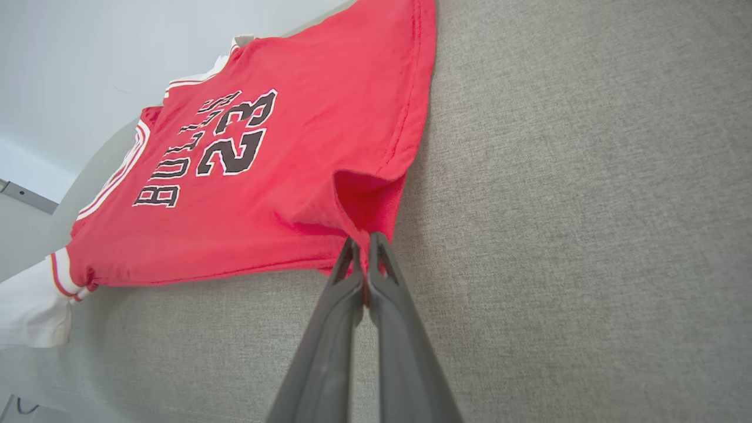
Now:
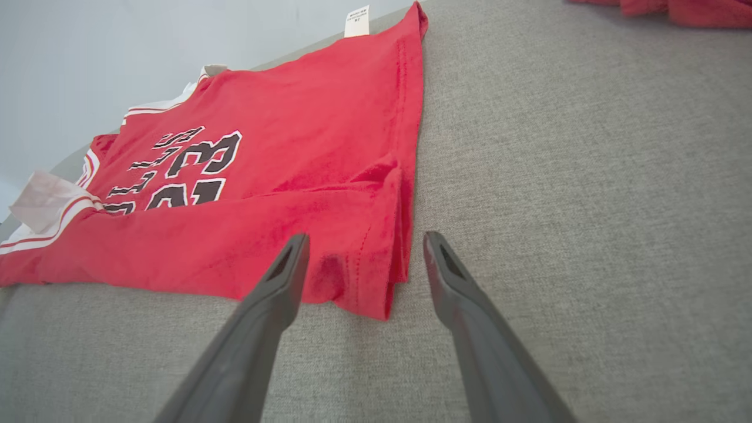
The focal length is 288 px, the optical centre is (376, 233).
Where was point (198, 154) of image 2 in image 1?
[240, 112]
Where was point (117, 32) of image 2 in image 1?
[149, 13]
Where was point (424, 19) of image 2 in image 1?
out of view
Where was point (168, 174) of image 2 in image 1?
[215, 132]
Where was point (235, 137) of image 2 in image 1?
[271, 95]
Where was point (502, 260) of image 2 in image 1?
[499, 169]
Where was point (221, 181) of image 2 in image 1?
[262, 130]
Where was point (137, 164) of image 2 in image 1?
[186, 128]
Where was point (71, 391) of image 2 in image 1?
[152, 304]
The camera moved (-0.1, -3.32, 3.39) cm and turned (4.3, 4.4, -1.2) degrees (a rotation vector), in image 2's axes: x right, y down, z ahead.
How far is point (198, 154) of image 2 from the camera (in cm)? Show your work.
Match in image 1: (240, 112)
Lens distortion: small
Corrected for the turn = (240, 112) rotated by (-4.3, -4.4, 1.2) degrees = (219, 129)
Shift in y = 129 - 154 = -25 px
Pixels from centre = 129 - 233 = -104 px
Depth = (focal length * move down - pixels from centre * move ahead) / shift = (288 * (-3.32) - (-104) * 3.39) / (-25) = (-956.16 - (-352.56)) / (-25) = -603.6 / (-25) = 24.1 cm
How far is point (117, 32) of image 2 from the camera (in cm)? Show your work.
Match in image 1: (149, 13)
Lens distortion: too large to triangulate
Depth by eye: about 51.2 cm
